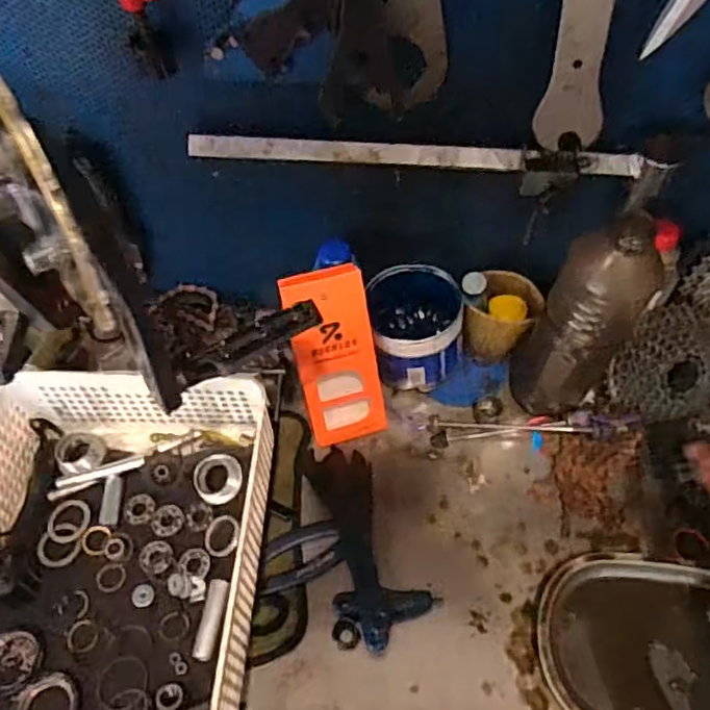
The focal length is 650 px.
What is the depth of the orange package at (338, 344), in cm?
63.8
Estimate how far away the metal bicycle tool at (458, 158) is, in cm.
53.5
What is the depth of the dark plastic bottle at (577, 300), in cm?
59.4
